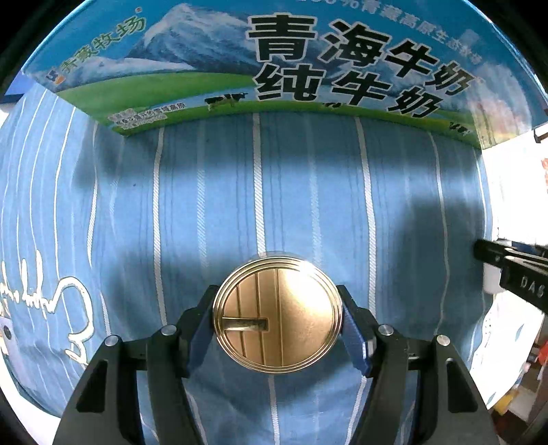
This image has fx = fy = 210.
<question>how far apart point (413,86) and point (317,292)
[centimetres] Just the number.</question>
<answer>12.7</answer>
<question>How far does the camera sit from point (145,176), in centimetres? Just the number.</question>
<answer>11.5</answer>
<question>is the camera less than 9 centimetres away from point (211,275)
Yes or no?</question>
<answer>No</answer>
